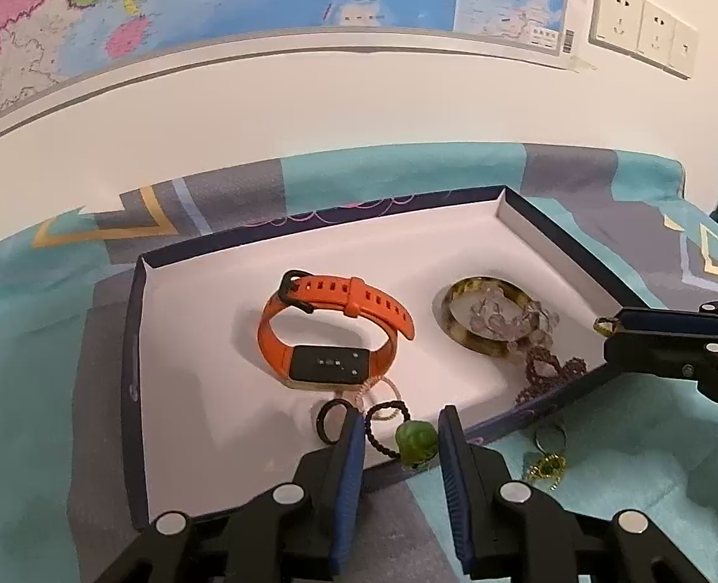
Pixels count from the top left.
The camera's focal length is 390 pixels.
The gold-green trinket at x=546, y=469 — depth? 0.158 m
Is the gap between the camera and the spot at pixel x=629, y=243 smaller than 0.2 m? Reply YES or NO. NO
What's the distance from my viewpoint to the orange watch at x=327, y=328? 0.229 m
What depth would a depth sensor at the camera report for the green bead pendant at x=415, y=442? 0.115 m
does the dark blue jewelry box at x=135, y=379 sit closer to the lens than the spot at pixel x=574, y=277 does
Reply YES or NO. YES
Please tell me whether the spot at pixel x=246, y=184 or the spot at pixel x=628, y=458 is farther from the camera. The spot at pixel x=246, y=184
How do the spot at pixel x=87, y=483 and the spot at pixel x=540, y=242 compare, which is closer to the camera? The spot at pixel x=87, y=483
